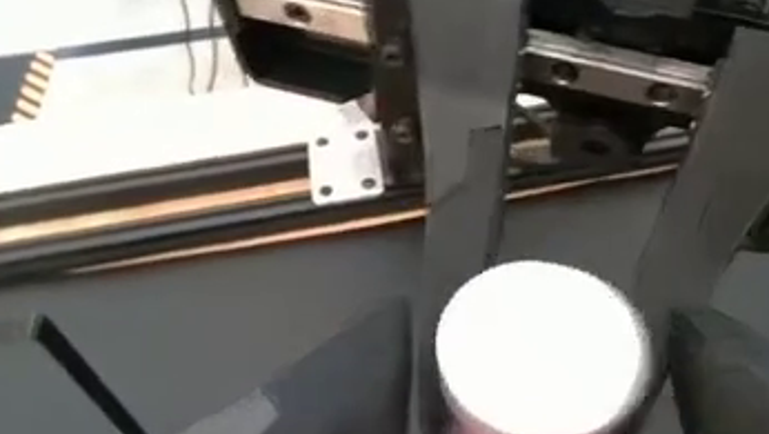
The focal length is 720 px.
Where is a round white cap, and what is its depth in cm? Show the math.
Position in the image: (538, 348)
Opposite edges: (445, 312), (638, 403)
Span in the image = sqrt((638 - 445)^2 + (403 - 312)^2) = 213 px
Actual span ≈ 2.8 cm
Distance = focal length * actual span / span in the image = 720 * 2.8 / 213 = 9.5 cm
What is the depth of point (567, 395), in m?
0.09
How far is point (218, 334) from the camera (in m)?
0.45
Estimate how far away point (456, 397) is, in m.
0.09
